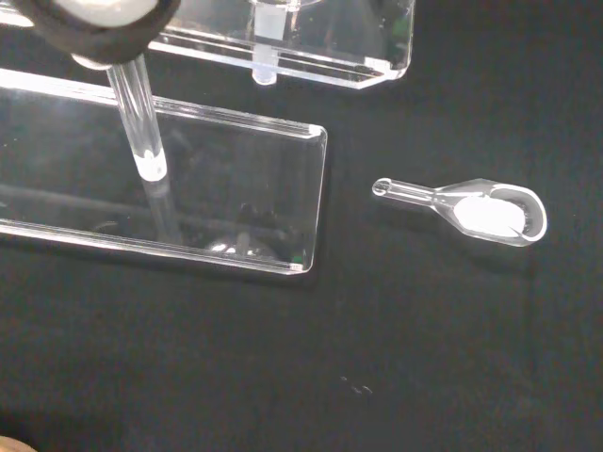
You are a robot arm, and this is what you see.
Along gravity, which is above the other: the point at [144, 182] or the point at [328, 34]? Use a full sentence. The one that's higher is the point at [328, 34].
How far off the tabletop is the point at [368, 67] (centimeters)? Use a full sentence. The point at [368, 67] is 18.5 centimetres above the tabletop.
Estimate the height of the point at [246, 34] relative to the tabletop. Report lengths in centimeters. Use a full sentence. Relative to the tabletop, the height of the point at [246, 34] is 18.4 centimetres.
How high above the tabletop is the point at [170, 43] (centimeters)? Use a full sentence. Relative to the tabletop, the height of the point at [170, 43] is 17.9 centimetres.
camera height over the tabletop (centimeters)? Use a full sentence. The camera is 32.0 centimetres above the tabletop.
